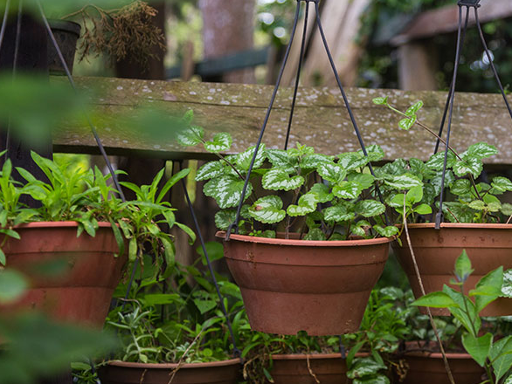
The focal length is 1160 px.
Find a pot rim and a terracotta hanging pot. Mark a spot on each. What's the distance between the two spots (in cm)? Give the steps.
Pot rim: pixel (306, 243), depth ≈ 160.3 cm
Terracotta hanging pot: pixel (305, 281), depth ≈ 162.1 cm
Gap in the image plane ≈ 5.6 cm
Depth gap = 162.1 - 160.3 = 1.8 cm
Distance = √(gap in the image plane² + depth gap²) = √(5.6² + 1.8²) = 5.9 cm
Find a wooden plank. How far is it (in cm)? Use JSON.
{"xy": [334, 120], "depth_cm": 203.8}
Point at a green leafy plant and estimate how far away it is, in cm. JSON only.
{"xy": [300, 189], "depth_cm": 177.3}
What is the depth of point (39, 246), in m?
1.519
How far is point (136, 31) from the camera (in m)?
2.008
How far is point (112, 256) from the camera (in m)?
1.576
